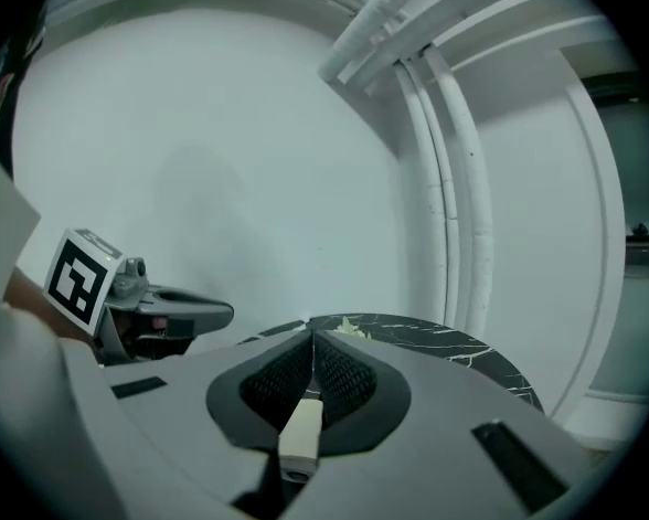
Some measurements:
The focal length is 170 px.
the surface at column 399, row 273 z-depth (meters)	0.978
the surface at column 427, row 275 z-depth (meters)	0.880
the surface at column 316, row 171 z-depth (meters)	0.686
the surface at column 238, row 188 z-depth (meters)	0.536
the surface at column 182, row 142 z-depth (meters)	0.401
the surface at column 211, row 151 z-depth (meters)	0.463
